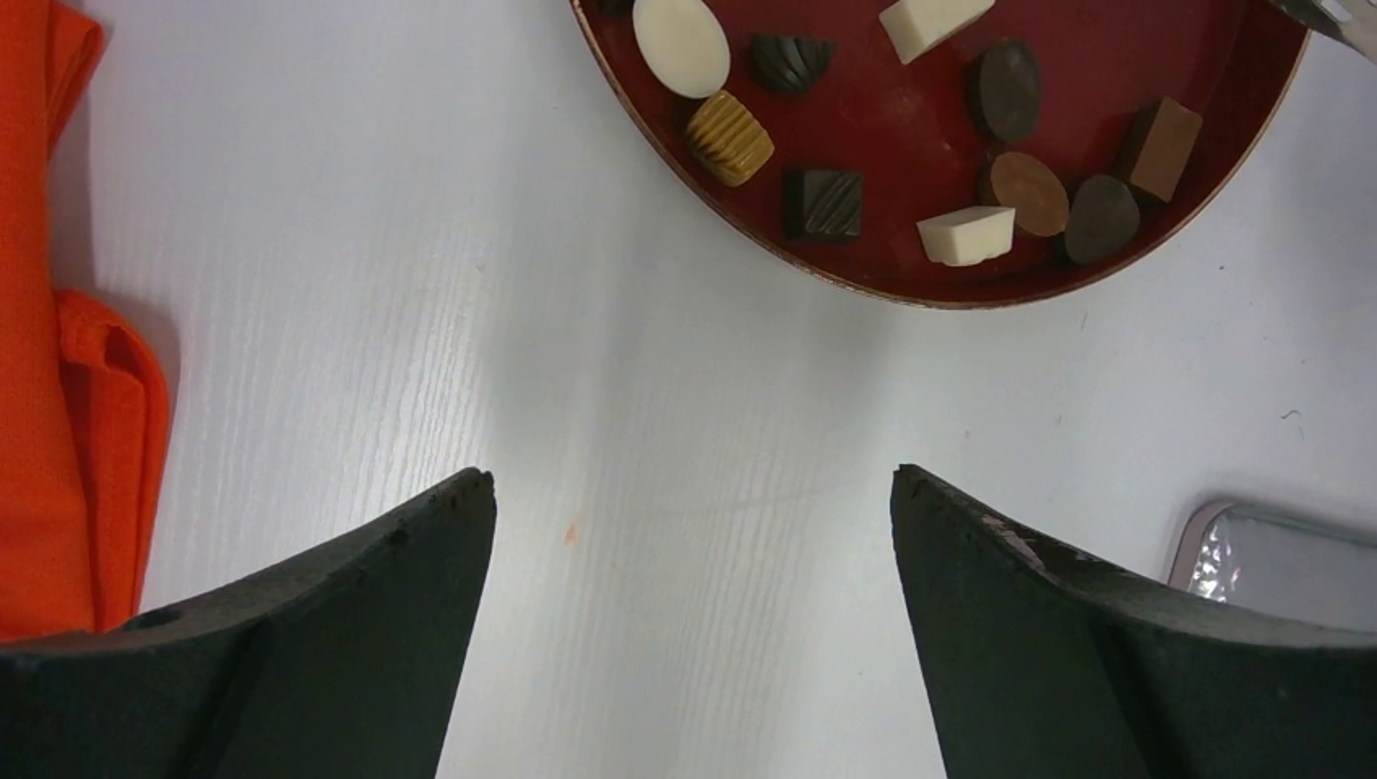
A person stands in front of the camera, facing it. Which of their hands, right or left, is farther from the red plate at <1207, 52>? right
A card covers exactly one half of the image, right or left. Which half must it be if the part of the red plate at <1207, 52> is hidden? right
